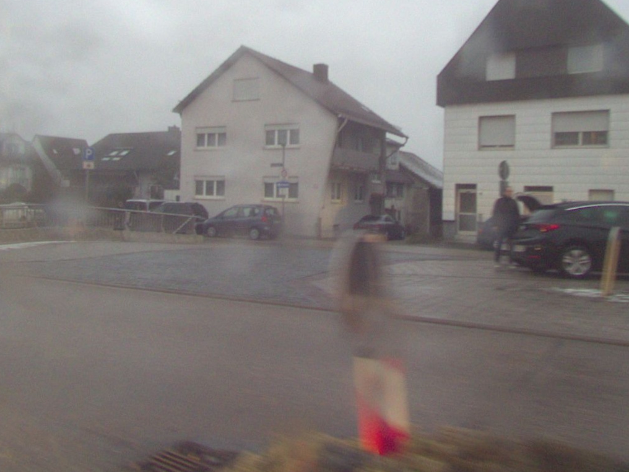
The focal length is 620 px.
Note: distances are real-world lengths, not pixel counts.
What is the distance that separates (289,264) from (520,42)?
64.9ft

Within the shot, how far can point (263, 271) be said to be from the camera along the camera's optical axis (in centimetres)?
1114

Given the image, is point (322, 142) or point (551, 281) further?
point (322, 142)

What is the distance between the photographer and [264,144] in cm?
3327

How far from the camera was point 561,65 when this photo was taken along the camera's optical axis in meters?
26.5

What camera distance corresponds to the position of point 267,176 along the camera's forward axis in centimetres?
3321

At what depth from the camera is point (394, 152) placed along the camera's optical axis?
149 feet

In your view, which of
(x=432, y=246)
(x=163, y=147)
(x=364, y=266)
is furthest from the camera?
(x=163, y=147)

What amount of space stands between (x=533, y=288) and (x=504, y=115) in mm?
19855

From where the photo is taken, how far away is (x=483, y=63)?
92.6 ft

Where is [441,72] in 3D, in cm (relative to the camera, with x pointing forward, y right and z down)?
(2884, 594, -748)

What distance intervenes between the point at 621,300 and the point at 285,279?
492 centimetres

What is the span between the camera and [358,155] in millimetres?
33300

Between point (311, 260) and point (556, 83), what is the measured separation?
18086mm

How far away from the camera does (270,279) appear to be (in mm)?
10345

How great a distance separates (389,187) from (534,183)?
56.1ft

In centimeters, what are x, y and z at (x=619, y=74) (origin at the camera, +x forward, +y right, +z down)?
(2524, 1223, -634)

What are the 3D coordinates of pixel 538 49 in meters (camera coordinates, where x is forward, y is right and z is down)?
(26.92, 9.71, -7.91)

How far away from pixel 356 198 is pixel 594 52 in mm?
15187

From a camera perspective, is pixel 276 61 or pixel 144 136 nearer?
pixel 276 61

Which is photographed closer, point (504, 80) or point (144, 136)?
point (504, 80)

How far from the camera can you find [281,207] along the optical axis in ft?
108

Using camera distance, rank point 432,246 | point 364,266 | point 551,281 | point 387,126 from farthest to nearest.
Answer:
point 387,126
point 432,246
point 364,266
point 551,281
